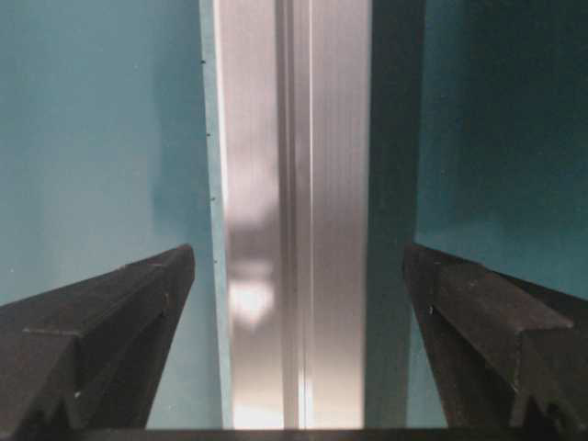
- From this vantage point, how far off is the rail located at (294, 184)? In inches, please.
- 4.9 inches
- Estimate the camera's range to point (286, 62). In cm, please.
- 11.7 centimeters
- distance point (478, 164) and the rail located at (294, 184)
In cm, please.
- 7.7 centimeters
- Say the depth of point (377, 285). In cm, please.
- 19.0 centimeters
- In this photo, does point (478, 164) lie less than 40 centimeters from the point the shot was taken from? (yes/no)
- yes
